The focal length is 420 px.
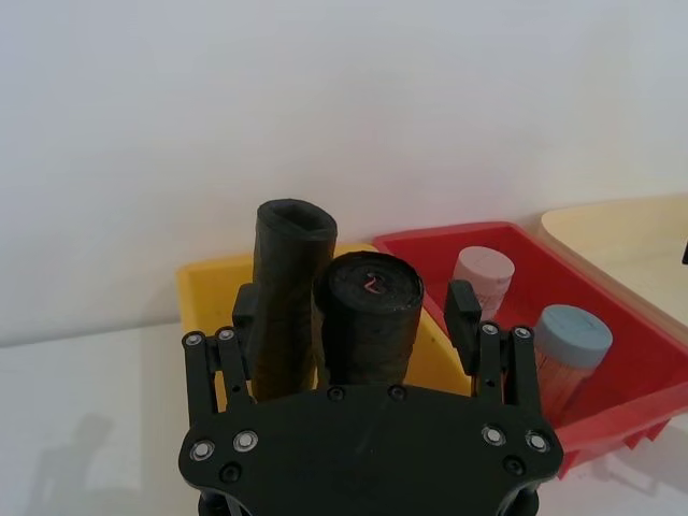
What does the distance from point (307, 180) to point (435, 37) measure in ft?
0.524

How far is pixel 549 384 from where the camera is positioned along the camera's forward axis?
33.3 cm

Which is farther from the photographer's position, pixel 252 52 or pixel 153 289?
pixel 153 289

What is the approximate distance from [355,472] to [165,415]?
0.858 feet

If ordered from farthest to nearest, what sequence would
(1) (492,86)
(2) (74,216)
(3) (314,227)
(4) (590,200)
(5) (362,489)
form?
(4) (590,200) → (1) (492,86) → (2) (74,216) → (3) (314,227) → (5) (362,489)

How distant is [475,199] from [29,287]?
428mm

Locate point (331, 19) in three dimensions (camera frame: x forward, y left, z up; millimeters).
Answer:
(307, 8, 175)

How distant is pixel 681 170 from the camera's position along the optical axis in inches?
23.66

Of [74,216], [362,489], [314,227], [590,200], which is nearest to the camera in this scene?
[362,489]

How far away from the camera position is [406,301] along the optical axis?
0.632 feet

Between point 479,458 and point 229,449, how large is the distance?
0.064 meters

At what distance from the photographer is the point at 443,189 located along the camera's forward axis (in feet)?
1.445

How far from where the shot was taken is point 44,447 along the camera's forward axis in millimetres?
276

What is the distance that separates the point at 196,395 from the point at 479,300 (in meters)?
0.311

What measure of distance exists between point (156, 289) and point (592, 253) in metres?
0.567

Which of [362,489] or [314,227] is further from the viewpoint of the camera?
[314,227]

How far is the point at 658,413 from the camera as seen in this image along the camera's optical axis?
0.282m

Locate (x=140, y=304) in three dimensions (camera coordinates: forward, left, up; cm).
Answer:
(38.3, 18.4, -4.1)

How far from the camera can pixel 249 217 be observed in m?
0.378

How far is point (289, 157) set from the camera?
0.359 m

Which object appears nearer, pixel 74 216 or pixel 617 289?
pixel 74 216

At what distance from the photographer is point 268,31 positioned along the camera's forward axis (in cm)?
29.7

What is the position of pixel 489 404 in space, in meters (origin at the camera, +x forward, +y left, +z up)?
(0.118, -0.041, -0.041)
